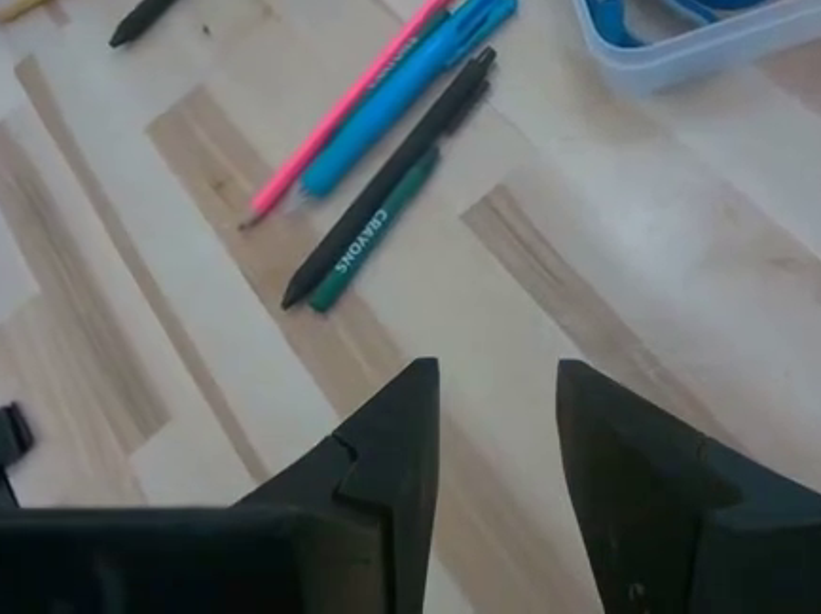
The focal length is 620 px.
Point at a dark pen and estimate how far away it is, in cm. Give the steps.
Pixel: (448, 110)
Endpoints: (286, 307), (496, 53)
Size in the image = sqrt((496 - 286)^2 + (307 - 53)^2) = 330 px
Real size ≈ 14.4 cm
Depth = focal length * real size / size in the image = 620 * 14.4 / 330 = 27.1 cm
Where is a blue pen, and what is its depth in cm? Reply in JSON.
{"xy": [490, 6], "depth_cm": 27.6}
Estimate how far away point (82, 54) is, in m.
0.339
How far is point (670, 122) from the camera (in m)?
0.251
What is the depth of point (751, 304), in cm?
22.4
